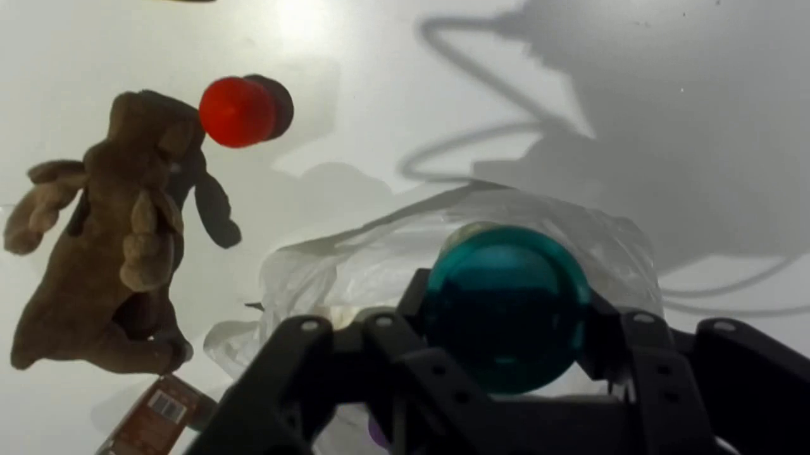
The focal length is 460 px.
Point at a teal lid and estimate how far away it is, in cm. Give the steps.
Position in the image: (507, 296)
Endpoints: (444, 252), (575, 359)
Apparent size = sqrt((575 - 444)^2 + (359 - 252)^2) = 169 px
True size: about 5.2 cm
Depth = focal length * true size / apparent size = 460 * 5.2 / 169 = 14.2 cm
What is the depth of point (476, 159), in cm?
31.9
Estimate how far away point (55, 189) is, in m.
0.26
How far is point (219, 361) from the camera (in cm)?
31.2
